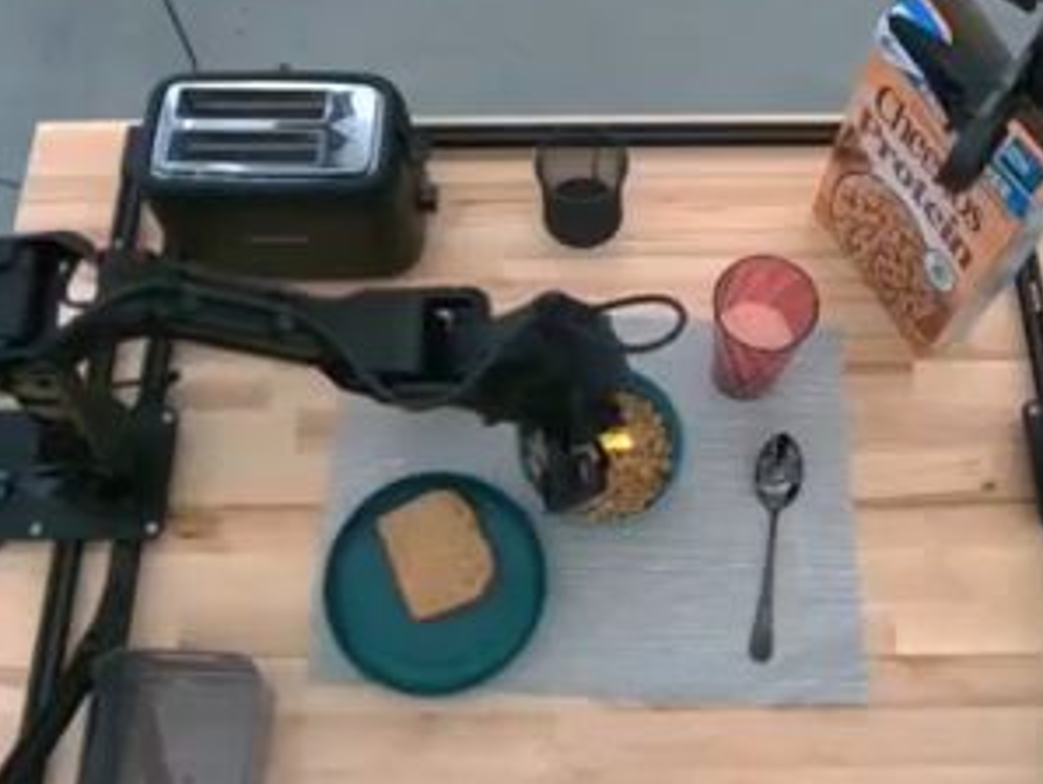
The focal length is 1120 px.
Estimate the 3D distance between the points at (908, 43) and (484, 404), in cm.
39.3
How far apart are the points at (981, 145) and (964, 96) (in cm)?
3.0
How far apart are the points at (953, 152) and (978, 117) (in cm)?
2.4
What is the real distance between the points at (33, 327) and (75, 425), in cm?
18.5
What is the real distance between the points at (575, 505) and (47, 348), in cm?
39.2
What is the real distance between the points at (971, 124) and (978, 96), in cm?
2.8
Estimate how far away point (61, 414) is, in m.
0.825
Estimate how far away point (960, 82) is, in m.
0.616
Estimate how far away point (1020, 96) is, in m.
0.627
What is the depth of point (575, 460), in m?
0.859
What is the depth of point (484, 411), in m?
0.839
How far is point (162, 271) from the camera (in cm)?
69.3
